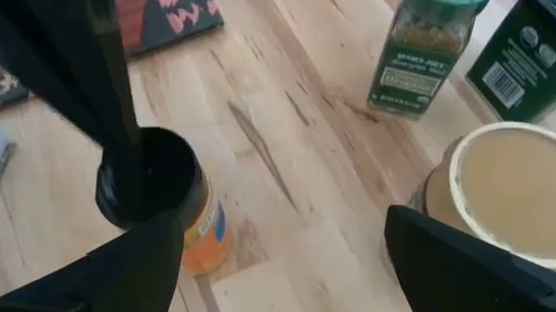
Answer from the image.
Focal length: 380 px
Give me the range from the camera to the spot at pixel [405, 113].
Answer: 28.1 centimetres
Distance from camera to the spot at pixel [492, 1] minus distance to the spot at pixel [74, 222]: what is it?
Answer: 8.4 centimetres
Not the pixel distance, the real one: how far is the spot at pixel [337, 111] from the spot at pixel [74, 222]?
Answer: 20.5 centimetres
